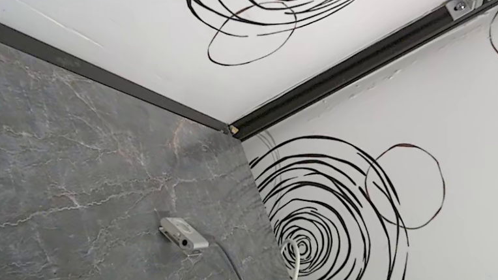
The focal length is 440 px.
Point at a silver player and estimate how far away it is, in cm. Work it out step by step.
Location: (185, 233)
Edge pixels: (163, 217), (201, 250)
Span in pixels = √((201 - 163)² + (250 - 217)²) = 50 px
Actual span ≈ 4.4 cm
Depth = focal length · actual span / span in pixels = 440 · 4.4 / 50 = 38.7 cm
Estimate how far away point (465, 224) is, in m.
0.642
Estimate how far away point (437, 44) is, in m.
0.689
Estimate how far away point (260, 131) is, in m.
0.776
